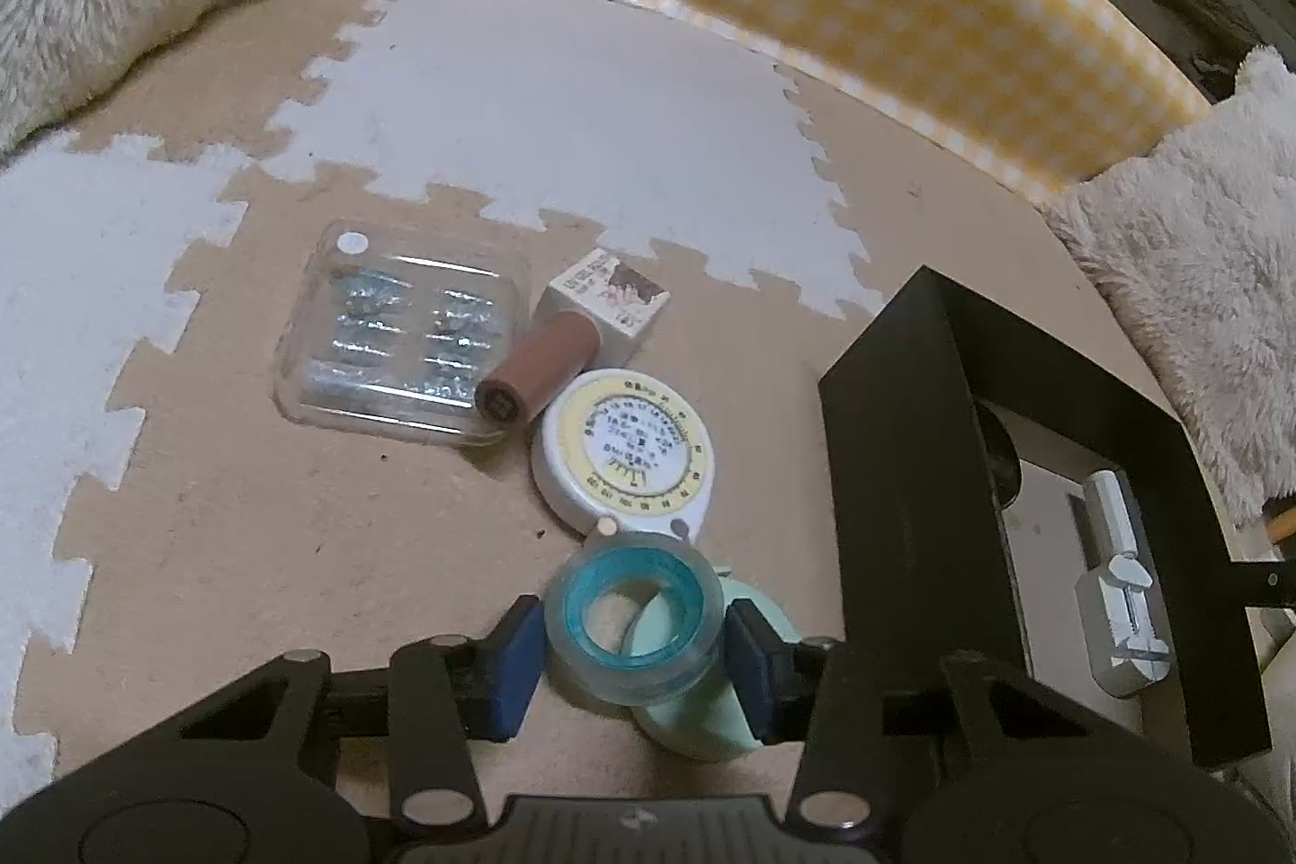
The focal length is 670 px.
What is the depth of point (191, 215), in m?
0.19
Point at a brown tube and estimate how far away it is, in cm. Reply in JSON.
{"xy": [540, 366], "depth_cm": 17.5}
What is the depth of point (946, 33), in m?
0.41
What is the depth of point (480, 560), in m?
0.17
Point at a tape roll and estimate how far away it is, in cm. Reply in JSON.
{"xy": [655, 561], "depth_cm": 15.7}
